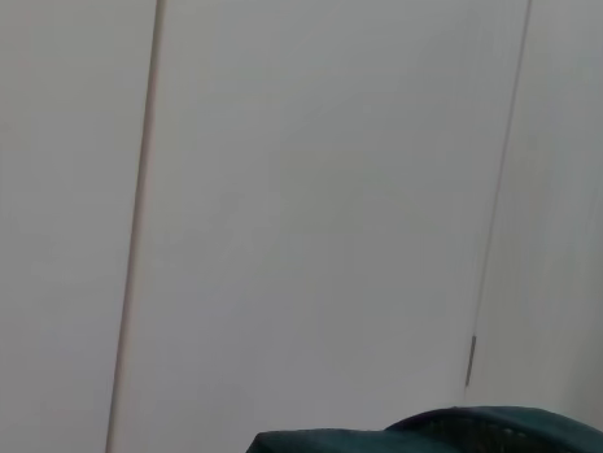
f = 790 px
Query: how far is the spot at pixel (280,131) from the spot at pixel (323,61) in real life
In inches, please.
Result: The spot at pixel (280,131) lies at a distance from the spot at pixel (323,61) of about 1.9 inches.
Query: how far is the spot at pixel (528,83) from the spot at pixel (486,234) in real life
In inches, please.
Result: The spot at pixel (528,83) lies at a distance from the spot at pixel (486,234) of about 5.0 inches.
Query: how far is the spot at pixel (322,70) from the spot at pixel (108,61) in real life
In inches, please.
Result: The spot at pixel (322,70) lies at a distance from the spot at pixel (108,61) of about 5.7 inches.
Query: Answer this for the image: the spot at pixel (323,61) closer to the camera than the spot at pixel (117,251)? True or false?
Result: False
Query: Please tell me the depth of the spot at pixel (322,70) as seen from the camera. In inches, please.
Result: The estimated depth of the spot at pixel (322,70) from the camera is 17.0 inches.
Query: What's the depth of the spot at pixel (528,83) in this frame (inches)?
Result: The spot at pixel (528,83) has a depth from the camera of 25.5 inches.
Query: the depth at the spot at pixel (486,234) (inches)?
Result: Relative to the camera, the spot at pixel (486,234) sits at a depth of 25.1 inches.
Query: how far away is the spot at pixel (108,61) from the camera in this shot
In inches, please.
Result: Relative to the camera, the spot at pixel (108,61) sits at a depth of 12.6 inches.
